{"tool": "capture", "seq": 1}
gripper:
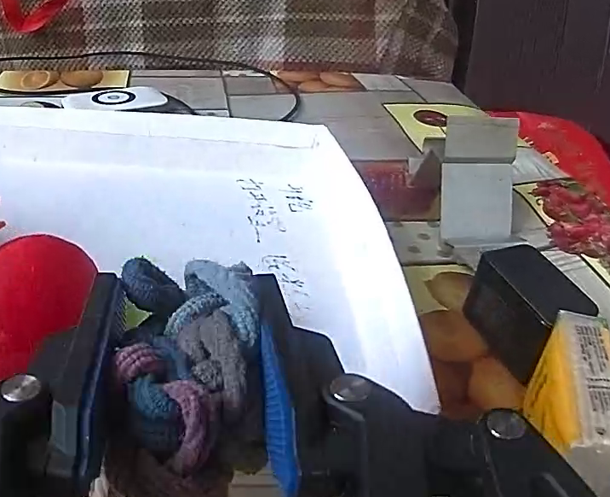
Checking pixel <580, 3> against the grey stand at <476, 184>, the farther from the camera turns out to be pixel <580, 3>.
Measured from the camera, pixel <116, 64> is 65.1 centimetres away.
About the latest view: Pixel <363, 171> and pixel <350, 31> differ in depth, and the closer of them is pixel <363, 171>.
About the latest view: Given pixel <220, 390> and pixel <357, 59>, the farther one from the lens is pixel <357, 59>.
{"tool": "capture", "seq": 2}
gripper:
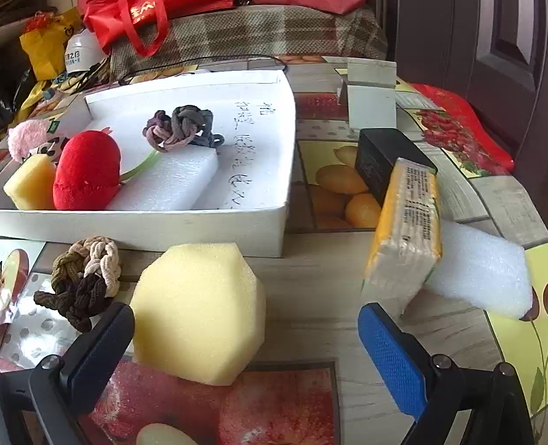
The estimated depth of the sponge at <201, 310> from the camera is 10.4 centimetres.
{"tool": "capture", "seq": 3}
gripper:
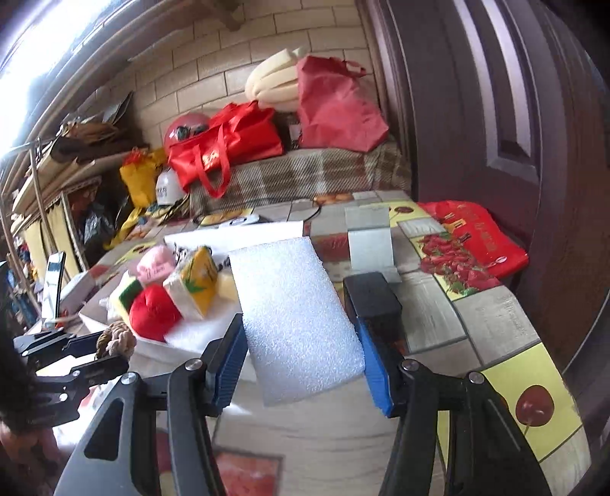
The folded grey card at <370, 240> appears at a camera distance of 28.8 centimetres.
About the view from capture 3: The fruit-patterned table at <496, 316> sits 16.2 centimetres from the camera.
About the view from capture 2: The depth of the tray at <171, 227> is 13.9 centimetres.
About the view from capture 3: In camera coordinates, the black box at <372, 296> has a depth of 19.7 centimetres.
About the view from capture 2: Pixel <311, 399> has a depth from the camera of 10.2 centimetres.
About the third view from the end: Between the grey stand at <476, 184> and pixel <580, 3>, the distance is 56.5 centimetres.
